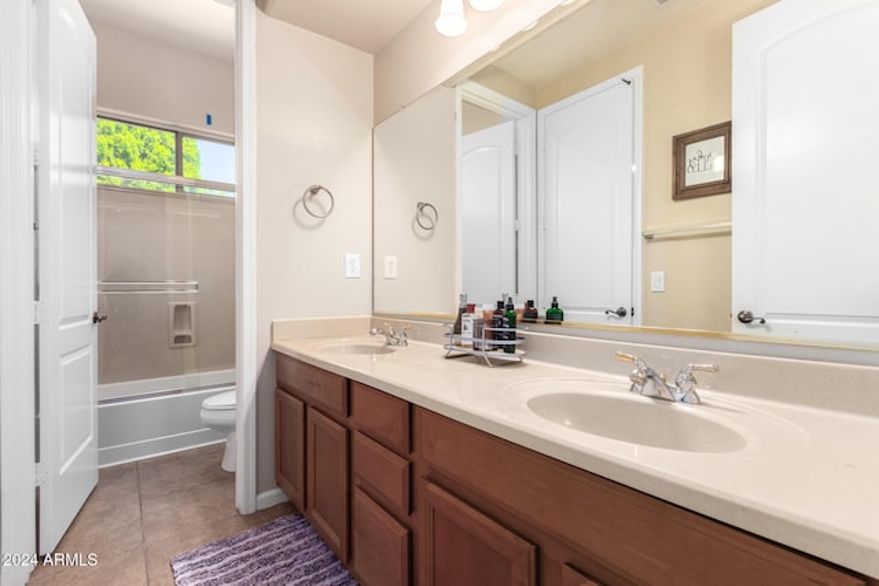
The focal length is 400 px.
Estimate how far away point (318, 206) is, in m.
1.948
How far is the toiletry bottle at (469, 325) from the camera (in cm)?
139.5
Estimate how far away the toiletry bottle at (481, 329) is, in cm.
137.0
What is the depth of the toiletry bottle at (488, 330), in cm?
133.2
